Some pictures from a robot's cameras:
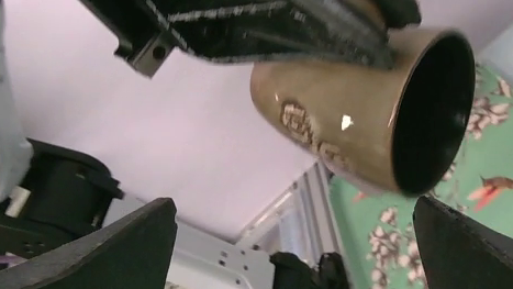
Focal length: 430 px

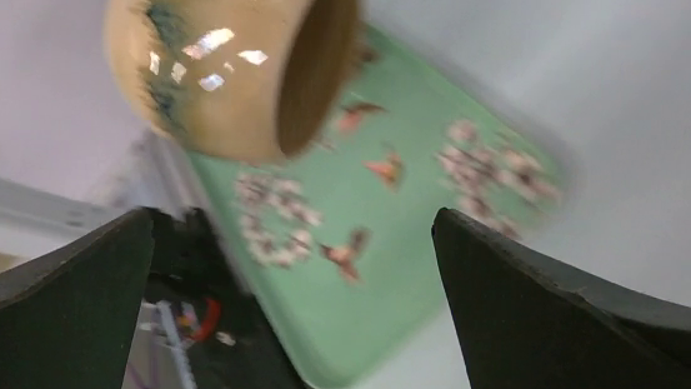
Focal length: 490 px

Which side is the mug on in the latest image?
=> left
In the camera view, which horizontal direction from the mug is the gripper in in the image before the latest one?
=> left
